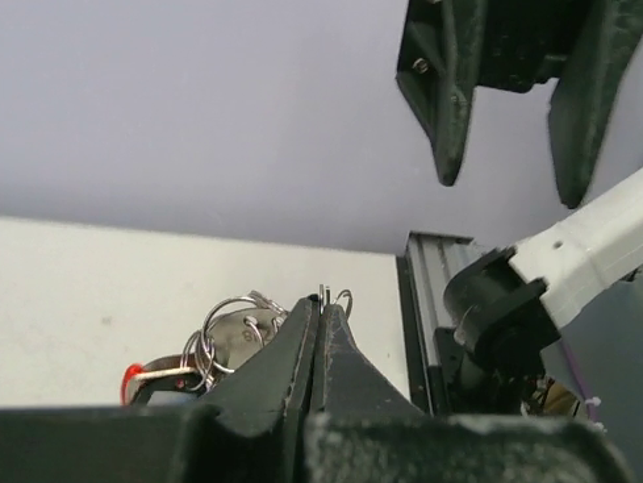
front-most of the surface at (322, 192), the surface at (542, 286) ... surface at (542, 286)
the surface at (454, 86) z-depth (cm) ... 16.4
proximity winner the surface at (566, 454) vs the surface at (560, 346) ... surface at (566, 454)
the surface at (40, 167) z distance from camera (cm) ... 72.3
